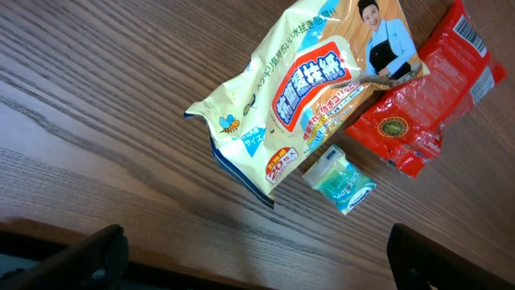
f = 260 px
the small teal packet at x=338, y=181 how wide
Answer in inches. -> 1.7 in
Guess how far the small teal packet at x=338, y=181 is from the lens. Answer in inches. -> 10.8 in
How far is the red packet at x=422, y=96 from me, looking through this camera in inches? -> 10.1 in
